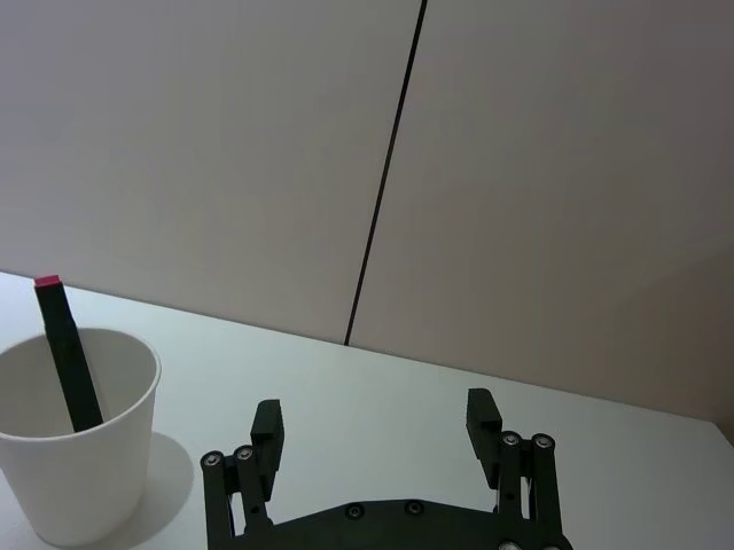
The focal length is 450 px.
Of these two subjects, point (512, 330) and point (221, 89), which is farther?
point (512, 330)

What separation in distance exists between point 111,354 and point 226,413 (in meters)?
0.141

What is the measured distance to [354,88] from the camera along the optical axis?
0.434 meters

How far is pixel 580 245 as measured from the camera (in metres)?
0.505

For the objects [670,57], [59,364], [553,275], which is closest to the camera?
[59,364]

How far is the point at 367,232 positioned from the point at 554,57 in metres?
0.249

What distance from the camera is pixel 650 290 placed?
52.8 cm

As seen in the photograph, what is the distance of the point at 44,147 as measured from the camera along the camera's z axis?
0.467 metres

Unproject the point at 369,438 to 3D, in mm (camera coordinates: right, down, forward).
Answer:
(1, 172, 473)

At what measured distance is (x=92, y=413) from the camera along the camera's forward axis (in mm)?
321

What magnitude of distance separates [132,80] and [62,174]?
137mm

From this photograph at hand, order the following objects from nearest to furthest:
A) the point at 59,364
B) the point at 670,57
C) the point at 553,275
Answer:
the point at 59,364 < the point at 670,57 < the point at 553,275

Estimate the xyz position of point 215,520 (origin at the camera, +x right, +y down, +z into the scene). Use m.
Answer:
(-0.044, 0.071, 0.128)

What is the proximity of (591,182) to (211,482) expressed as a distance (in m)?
0.464

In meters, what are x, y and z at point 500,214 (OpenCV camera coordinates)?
(0.143, -0.065, 0.490)

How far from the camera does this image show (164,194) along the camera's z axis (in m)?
0.489

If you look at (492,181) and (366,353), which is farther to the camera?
(366,353)

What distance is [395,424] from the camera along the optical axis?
0.496 metres

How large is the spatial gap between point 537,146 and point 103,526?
1.629ft

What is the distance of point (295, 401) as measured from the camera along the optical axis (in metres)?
0.482

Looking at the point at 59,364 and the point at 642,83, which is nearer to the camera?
the point at 59,364

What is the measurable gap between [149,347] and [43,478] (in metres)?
0.099

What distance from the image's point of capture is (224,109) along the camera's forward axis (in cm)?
44.6
